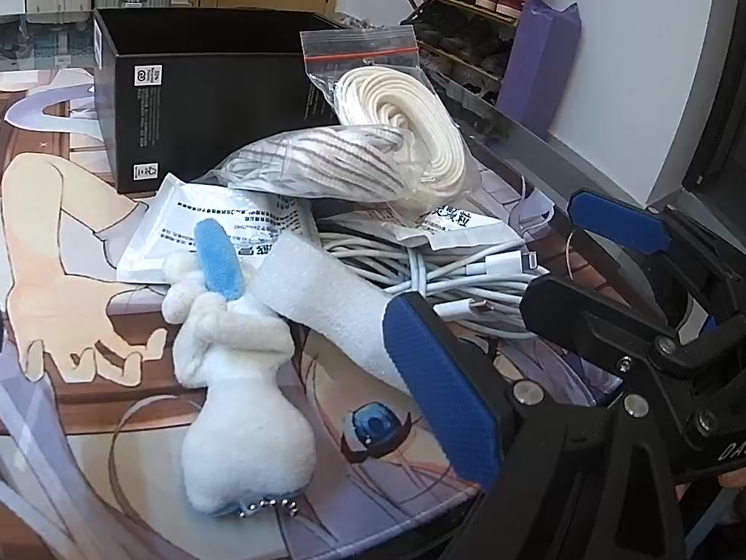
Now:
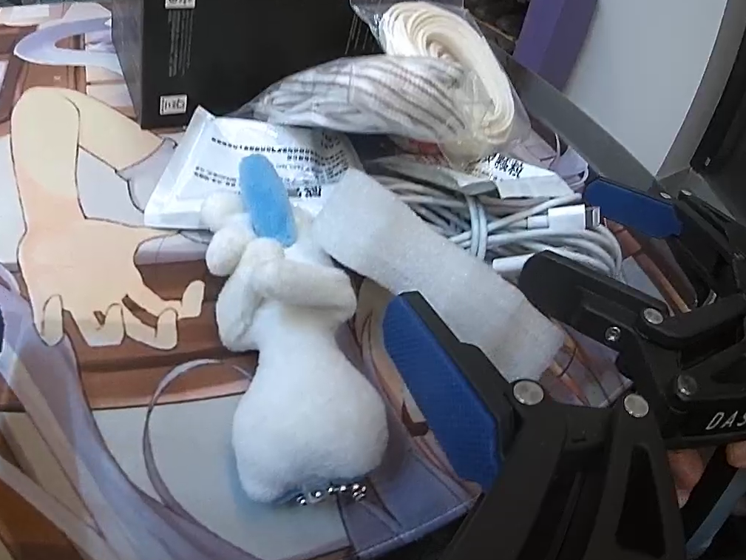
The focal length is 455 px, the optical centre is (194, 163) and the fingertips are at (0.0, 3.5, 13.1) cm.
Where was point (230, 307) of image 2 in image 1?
[183, 351]
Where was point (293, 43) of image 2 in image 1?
[257, 109]
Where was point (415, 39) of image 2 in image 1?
[366, 103]
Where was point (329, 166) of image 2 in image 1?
[283, 226]
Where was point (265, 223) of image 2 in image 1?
[215, 279]
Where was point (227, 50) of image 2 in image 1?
[195, 120]
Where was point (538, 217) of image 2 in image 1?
[476, 264]
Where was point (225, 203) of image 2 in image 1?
[182, 261]
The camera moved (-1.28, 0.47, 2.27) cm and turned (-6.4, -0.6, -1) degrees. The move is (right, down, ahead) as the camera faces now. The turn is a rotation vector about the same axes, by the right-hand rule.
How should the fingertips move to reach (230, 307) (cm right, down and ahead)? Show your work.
Match in image 1: (183, 351)
Lens distortion: small
Corrected for the turn = (183, 351) rotated by (6.4, 0.6, 1) degrees = (185, 294)
Shift in x = 185 − 230 = -45 px
Pixels from centre = 185 − 194 = -9 px
Depth = (focal length × move right − pixels from centre × move ahead) / shift = (455 × (-1.28) − (-9) × 2.27) / (-45) = (-582.4 − (-20.43)) / (-45) = -561.97 / (-45) = 12.5 cm
Right of the camera = (x − centre x) × depth / focal length = (230 − 194) × 12.5 / 455 = 1.0 cm
Down from the camera = (y − centre y) × depth / focal length = (307 − 163) × 12.5 / 455 = 4.0 cm
Offset = (right, down, depth) − fingertips = (1.0, 4.0, 12.5) − (0.0, 3.5, 13.1) = (1.0, 0.5, -0.6) cm
Between the fingers? yes
